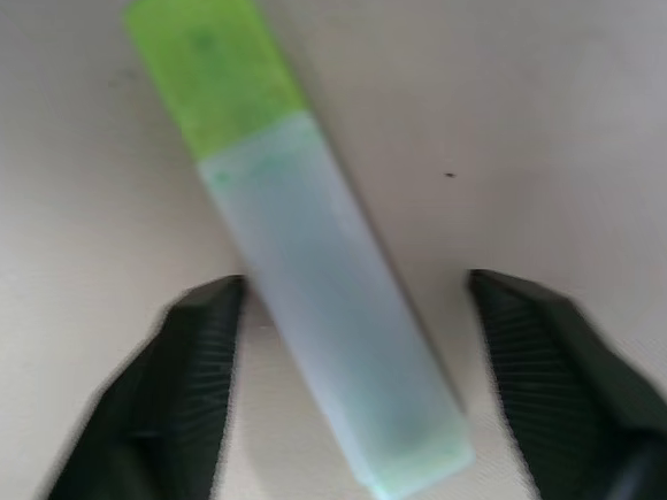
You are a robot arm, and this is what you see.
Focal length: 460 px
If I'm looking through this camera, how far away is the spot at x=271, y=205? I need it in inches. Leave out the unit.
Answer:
3.4
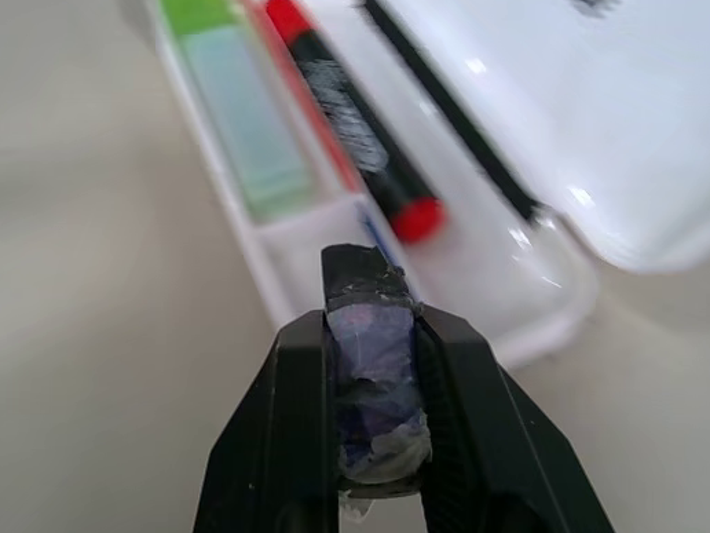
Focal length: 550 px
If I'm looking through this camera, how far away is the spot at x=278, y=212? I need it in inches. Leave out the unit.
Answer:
6.6
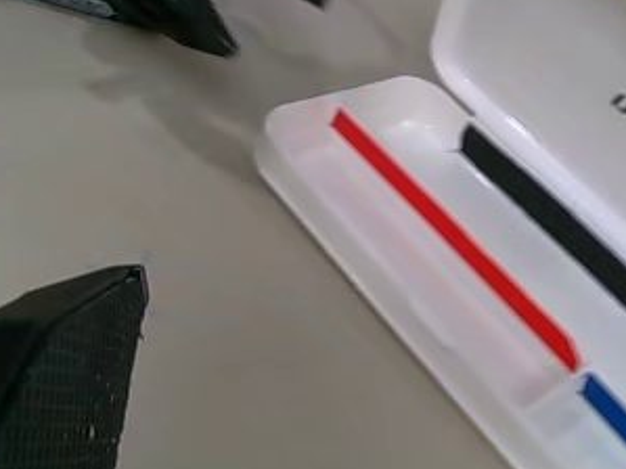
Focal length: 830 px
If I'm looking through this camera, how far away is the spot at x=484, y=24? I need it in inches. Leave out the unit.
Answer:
12.2
